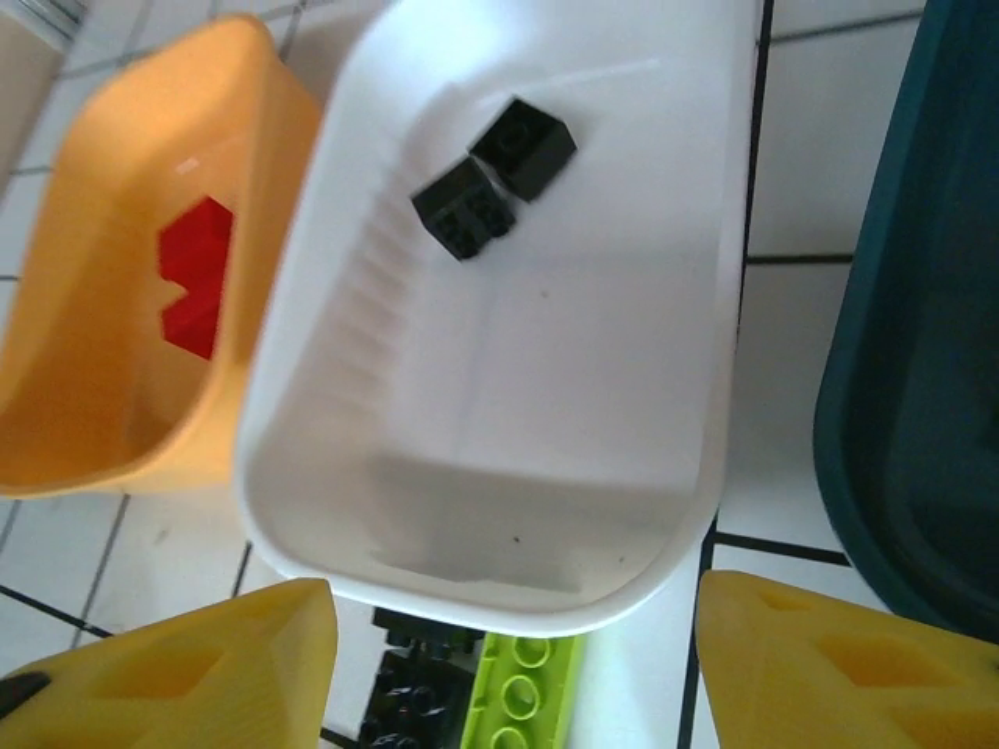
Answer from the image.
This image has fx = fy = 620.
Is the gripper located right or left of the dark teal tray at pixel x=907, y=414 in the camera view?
left
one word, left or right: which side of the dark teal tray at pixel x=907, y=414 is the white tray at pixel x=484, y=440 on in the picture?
left
